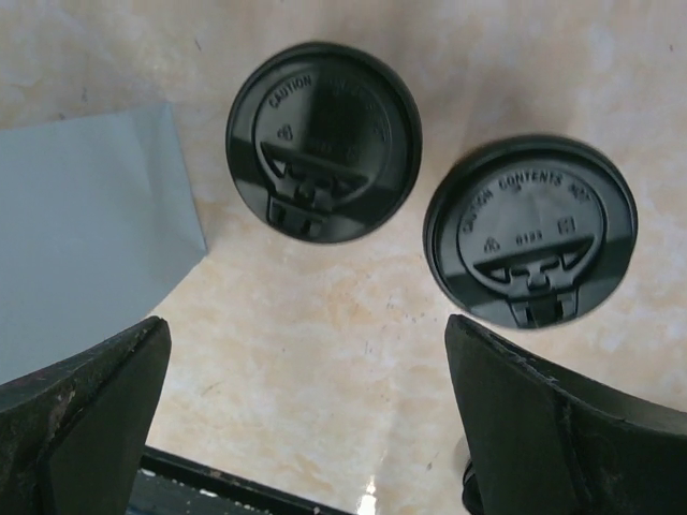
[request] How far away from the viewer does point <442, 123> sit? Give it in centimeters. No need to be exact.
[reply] Somewhere near 28 cm.
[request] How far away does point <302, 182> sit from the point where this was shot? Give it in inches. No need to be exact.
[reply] Point <302, 182> sits about 8 in away.
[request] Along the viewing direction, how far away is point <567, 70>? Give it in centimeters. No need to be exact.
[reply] Approximately 27 cm.
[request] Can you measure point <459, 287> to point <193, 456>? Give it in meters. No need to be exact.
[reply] I'd say 0.34 m.
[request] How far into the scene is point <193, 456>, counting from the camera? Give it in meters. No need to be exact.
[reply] The depth is 0.43 m.
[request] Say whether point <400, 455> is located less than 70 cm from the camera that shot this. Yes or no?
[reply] yes
